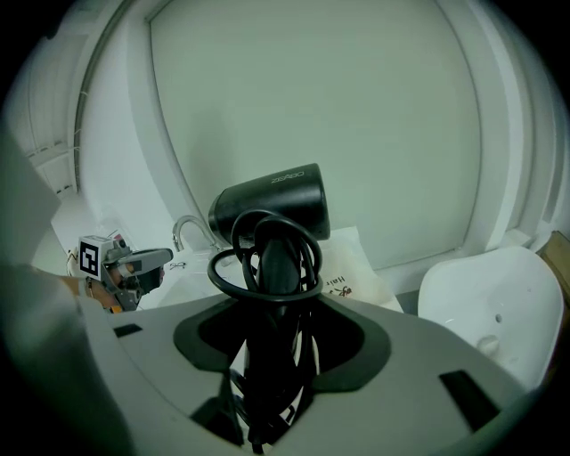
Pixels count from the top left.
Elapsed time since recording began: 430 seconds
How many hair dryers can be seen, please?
There is one hair dryer in view.
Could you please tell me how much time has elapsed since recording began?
430 seconds have elapsed since recording began.
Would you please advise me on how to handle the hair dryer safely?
Please hold it firmly by the handle, keep the looped cord from snagging, and keep it away from water.
please estimate depth for the point at (358,268)
Round it.
Around 0.28 meters.
Less than 0.22 meters between the lens and the dryer at (274,206)? Write 1 for yes and 0 for no.
1
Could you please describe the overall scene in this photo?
A wide-angle camera looks over a gripper at a black hair dryer with its cord wound around the handle. Behind it are a curved metal faucet, a pale item with printing on it and a large pale panel on the wall. A white basin-like object sits on the right, and a device with a black-and-white square marker is on the left.
